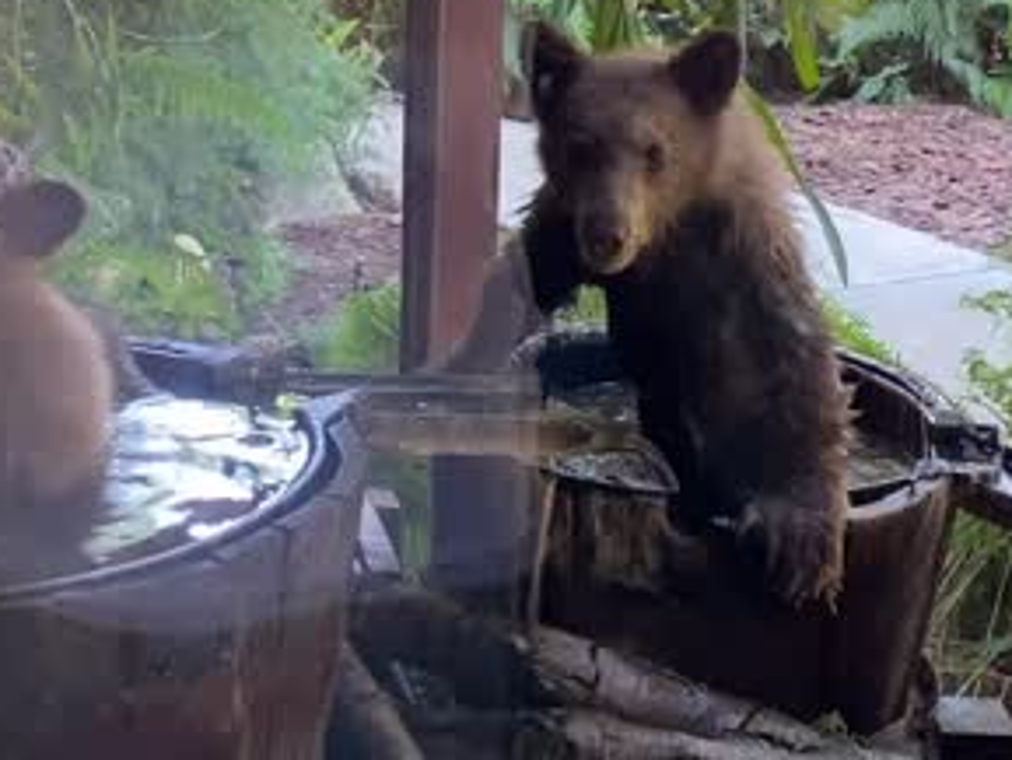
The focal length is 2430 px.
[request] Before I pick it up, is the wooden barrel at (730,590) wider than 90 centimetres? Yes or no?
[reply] no
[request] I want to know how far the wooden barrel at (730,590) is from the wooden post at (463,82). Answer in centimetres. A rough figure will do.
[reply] Around 111 centimetres, point to point.
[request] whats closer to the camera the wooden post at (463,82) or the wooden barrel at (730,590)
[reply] The wooden barrel, it seems.
